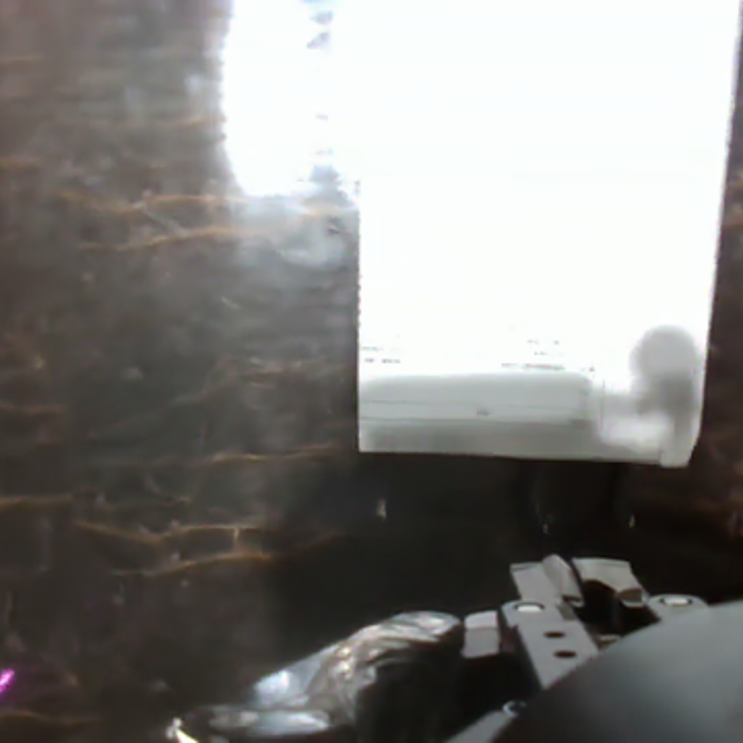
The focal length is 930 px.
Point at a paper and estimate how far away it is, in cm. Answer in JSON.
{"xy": [533, 116], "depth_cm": 39.8}
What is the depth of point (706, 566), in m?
0.440
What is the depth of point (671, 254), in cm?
40.4
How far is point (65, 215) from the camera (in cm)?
40.2
